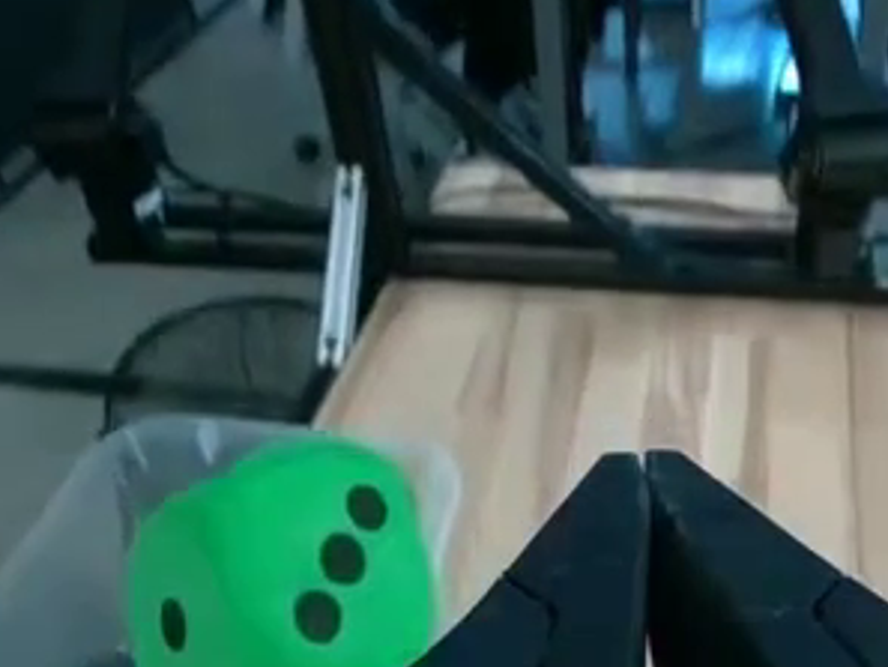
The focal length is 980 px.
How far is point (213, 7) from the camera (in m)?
3.35
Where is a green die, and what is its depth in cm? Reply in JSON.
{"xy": [282, 590], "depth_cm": 29.8}
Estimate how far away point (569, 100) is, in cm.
190.1
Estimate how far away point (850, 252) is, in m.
0.75
